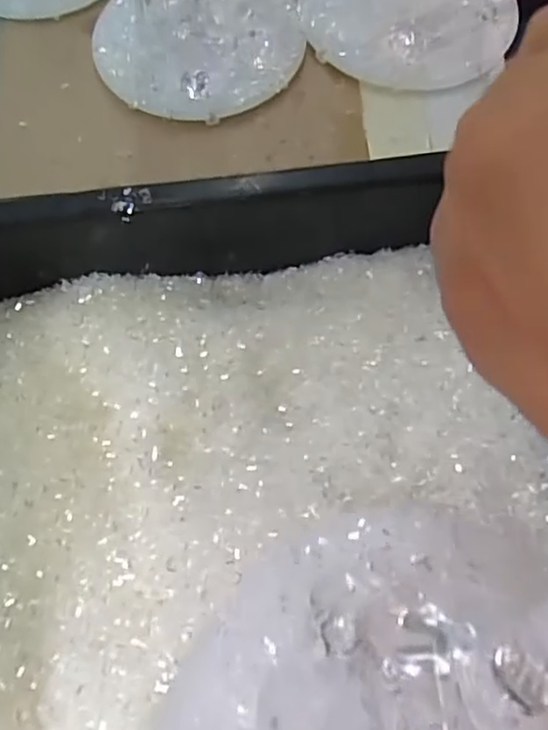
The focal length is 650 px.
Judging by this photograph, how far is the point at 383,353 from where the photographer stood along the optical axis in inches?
11.53

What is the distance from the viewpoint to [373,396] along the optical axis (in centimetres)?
29.2

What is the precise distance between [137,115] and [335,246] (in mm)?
158

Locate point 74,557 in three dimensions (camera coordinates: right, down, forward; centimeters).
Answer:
(-7.7, 7.3, 25.6)

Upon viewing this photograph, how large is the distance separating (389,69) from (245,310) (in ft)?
0.61

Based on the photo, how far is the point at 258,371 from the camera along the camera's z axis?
290 millimetres

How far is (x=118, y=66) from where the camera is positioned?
1.202ft

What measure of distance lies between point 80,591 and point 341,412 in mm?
127

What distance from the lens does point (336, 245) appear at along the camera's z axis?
0.953 feet

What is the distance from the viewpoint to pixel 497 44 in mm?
371

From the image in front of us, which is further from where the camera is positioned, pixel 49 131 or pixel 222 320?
pixel 49 131

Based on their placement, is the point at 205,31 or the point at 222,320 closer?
the point at 222,320

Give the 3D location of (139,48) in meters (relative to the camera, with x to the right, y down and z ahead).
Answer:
(-0.079, -0.188, 0.361)

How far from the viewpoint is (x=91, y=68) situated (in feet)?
1.22

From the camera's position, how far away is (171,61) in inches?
13.86

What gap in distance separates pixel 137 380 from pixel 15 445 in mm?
56

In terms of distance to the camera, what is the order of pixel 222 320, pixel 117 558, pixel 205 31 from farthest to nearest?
pixel 205 31 → pixel 222 320 → pixel 117 558

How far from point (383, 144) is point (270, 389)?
6.95 inches

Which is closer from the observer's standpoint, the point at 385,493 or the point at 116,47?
the point at 385,493

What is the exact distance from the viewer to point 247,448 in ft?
0.94

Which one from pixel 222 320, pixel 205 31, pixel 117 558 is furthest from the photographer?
pixel 205 31

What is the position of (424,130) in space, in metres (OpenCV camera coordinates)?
(0.087, -0.135, 0.372)

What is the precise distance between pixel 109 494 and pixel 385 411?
0.400 ft
